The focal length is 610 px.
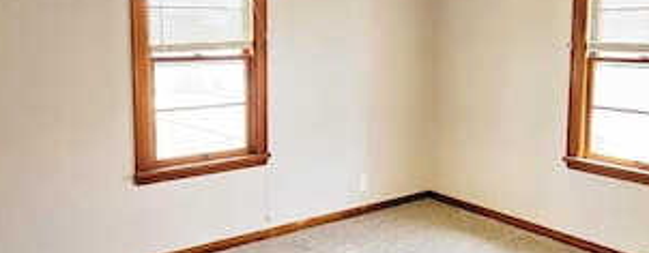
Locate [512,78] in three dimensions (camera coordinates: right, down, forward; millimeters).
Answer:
(1338, -344, 4212)

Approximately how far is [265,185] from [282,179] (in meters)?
0.14

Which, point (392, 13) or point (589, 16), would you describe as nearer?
point (589, 16)

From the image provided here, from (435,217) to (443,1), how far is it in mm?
1685

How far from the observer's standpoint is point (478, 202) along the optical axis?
4.66m

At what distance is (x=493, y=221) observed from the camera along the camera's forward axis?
446cm

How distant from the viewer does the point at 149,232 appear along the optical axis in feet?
12.2

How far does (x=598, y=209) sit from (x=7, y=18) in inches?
139

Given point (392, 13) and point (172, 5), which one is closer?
point (172, 5)

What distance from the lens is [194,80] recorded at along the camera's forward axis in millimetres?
3803

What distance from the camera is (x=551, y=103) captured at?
3.97m

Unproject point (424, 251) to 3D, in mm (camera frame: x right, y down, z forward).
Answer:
(649, 799, 3930)

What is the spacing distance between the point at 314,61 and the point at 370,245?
4.30ft

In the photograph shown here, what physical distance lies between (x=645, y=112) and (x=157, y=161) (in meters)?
2.92

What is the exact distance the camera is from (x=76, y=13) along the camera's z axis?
3287 millimetres

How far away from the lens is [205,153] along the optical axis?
12.9 ft

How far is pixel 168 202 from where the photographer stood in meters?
3.78

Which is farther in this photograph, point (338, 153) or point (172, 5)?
point (338, 153)

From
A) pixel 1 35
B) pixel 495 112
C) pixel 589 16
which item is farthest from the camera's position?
pixel 495 112

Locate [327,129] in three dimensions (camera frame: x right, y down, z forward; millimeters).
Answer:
(33, 18, 4420)

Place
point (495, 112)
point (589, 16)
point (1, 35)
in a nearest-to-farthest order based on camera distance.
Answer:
point (1, 35) → point (589, 16) → point (495, 112)

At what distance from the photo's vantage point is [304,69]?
421cm

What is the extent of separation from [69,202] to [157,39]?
1018mm
